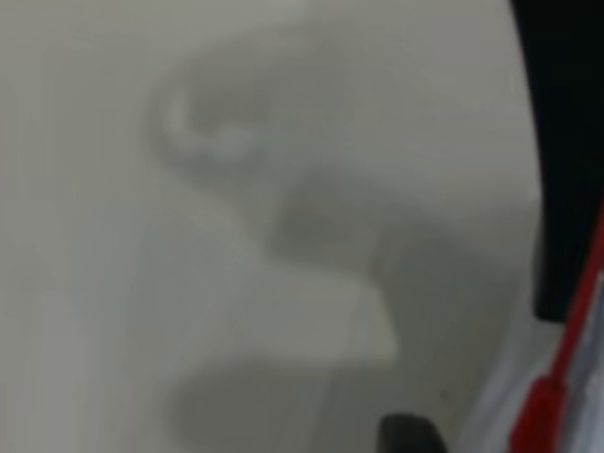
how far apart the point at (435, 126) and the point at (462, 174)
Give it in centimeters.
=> 1.9 cm
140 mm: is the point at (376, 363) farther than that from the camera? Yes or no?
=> Yes
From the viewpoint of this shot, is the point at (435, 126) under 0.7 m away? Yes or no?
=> Yes
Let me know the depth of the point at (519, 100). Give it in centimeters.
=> 29.1 cm, roughly.
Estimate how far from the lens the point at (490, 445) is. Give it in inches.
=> About 10.4 in from the camera.
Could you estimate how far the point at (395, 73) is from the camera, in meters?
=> Somewhere near 0.294 m.
